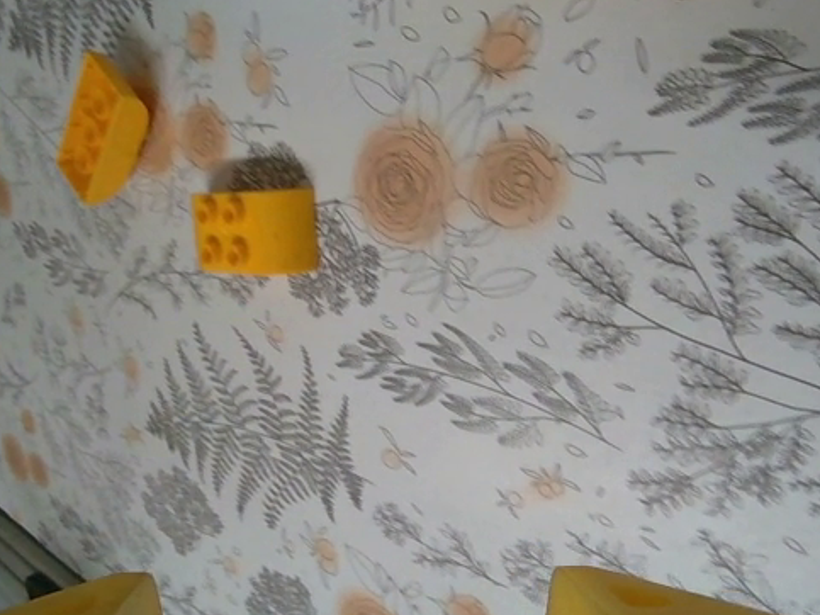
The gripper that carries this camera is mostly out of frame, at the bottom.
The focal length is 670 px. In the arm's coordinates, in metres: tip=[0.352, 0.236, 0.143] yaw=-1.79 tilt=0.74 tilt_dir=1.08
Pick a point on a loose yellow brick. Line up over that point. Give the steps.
Loose yellow brick: pixel (106, 102)
Where the gripper would land: (648, 381)
Gap right in the picture ≈ -0.230 m
Gap up in the picture ≈ 0.091 m
Picture right, in the arm's axes = (cos(yaw), sin(yaw)) = (cos(-1.79), sin(-1.79)) = (-0.217, -0.976)
Picture up, in the arm's axes = (-sin(yaw), cos(yaw)) = (0.976, -0.217)
Move = gap right × picture right + gap up × picture up = -0.230 × (-0.217, -0.976) + 0.091 × (0.976, -0.217) = (0.139, 0.205) m
Target = tip + move = (0.352, 0.236) + (0.139, 0.205) = (0.491, 0.441) m
Length of the move = √(0.139² + 0.205²) = 0.248 m
Lined up already (within 0.02 m)? 0.248 ≥ 0.02, so no
